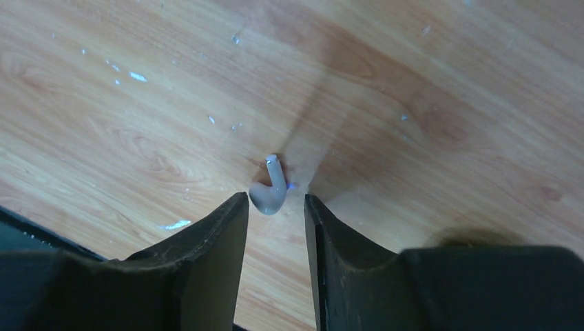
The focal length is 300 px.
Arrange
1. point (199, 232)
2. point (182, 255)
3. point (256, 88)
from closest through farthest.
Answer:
point (182, 255), point (199, 232), point (256, 88)

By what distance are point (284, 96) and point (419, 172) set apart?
6.4cm

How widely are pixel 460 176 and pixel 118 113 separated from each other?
0.163 meters

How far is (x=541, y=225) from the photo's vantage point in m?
0.122

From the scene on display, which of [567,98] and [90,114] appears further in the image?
[90,114]

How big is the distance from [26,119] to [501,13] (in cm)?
23.8

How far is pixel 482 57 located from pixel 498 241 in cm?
8.7

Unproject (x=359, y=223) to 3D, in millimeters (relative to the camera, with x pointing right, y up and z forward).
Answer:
(36, -30, 150)

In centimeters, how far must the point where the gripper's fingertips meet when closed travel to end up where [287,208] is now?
1.3

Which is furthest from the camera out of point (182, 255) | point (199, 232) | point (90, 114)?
point (90, 114)

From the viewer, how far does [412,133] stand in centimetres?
11.3

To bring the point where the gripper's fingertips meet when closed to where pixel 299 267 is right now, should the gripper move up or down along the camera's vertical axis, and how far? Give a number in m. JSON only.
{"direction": "down", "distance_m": 0.049}

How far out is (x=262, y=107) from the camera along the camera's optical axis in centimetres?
12.4

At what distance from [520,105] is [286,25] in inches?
3.24

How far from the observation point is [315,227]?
0.318 feet

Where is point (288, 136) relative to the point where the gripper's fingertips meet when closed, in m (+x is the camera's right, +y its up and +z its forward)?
(0.006, 0.030, -0.019)

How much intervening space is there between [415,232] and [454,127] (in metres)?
0.059

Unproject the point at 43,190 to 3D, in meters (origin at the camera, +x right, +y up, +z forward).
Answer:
(-0.190, -0.021, 0.225)

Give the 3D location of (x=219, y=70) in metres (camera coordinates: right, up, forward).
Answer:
(-0.028, 0.038, 0.119)

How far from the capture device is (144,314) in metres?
0.051

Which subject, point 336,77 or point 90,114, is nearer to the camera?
point 336,77

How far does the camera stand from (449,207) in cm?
12.9

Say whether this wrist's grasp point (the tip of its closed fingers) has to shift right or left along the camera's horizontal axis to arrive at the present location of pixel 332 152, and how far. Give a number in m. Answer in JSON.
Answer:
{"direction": "right", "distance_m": 0.025}

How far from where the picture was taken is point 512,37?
0.282ft

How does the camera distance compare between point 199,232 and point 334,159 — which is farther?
point 334,159

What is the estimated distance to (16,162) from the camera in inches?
8.25

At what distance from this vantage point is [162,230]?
0.212 m
